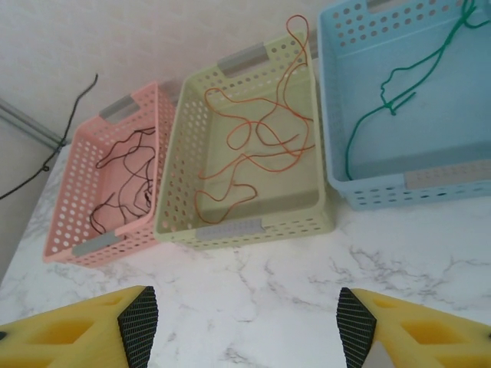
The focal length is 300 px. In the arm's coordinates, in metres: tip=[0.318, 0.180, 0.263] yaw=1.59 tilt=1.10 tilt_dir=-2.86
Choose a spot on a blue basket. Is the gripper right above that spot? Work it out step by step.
Blue basket: at (426, 153)
Where the gripper would land: (370, 358)
Error right in the picture ≈ 0.104 m
Error up in the picture ≈ 0.198 m
Picture right, in the arm's axes = (cos(yaw), sin(yaw)) = (cos(1.59), sin(1.59)) = (-0.019, 1.000)
Picture up, in the arm's axes = (-sin(yaw), cos(yaw)) = (-1.000, -0.019)
Move = error right * picture right + error up * picture up = 0.104 * (-0.019, 1.000) + 0.198 * (-1.000, -0.019) = (-0.200, 0.100) m
Target = tip + move = (0.318, 0.180) + (-0.200, 0.100) = (0.118, 0.280) m
Distance to move = sqrt((-0.200)^2 + 0.100^2) = 0.224 m
Lined up (within 0.02 m)? 0.224 >= 0.02, so no
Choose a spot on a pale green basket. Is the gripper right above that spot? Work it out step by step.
Pale green basket: at (200, 137)
Where the gripper would land: (370, 358)
Error right in the picture ≈ -0.195 m
Error up in the picture ≈ 0.321 m
Picture right, in the arm's axes = (cos(yaw), sin(yaw)) = (cos(1.59), sin(1.59)) = (-0.019, 1.000)
Picture up, in the arm's axes = (-sin(yaw), cos(yaw)) = (-1.000, -0.019)
Move = error right * picture right + error up * picture up = -0.195 * (-0.019, 1.000) + 0.321 * (-1.000, -0.019) = (-0.317, -0.201) m
Target = tip + move = (0.318, 0.180) + (-0.317, -0.201) = (0.001, -0.021) m
Distance to move = sqrt((-0.317)^2 + (-0.201)^2) = 0.375 m
Lined up (within 0.02 m)? 0.375 >= 0.02, so no
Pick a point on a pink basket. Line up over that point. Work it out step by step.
Pink basket: at (116, 245)
Where the gripper would land: (370, 358)
Error right in the picture ≈ -0.314 m
Error up in the picture ≈ 0.147 m
Picture right, in the arm's axes = (cos(yaw), sin(yaw)) = (cos(1.59), sin(1.59)) = (-0.019, 1.000)
Picture up, in the arm's axes = (-sin(yaw), cos(yaw)) = (-1.000, -0.019)
Move = error right * picture right + error up * picture up = -0.314 * (-0.019, 1.000) + 0.147 * (-1.000, -0.019) = (-0.141, -0.317) m
Target = tip + move = (0.318, 0.180) + (-0.141, -0.317) = (0.177, -0.137) m
Distance to move = sqrt((-0.141)^2 + (-0.317)^2) = 0.347 m
Lined up before the move (within 0.02 m)? 0.347 >= 0.02, so no
